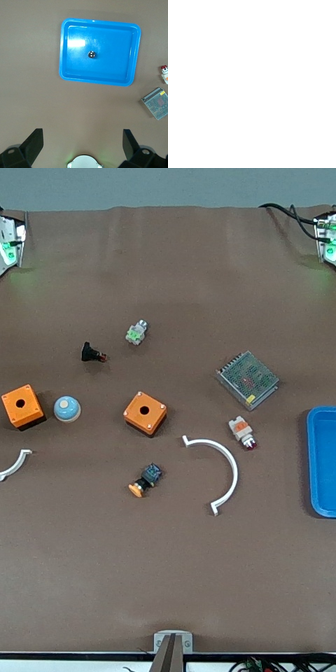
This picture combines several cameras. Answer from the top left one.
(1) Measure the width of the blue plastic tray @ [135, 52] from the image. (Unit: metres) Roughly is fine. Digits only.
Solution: 0.33
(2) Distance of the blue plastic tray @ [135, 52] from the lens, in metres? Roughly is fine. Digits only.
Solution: 0.58
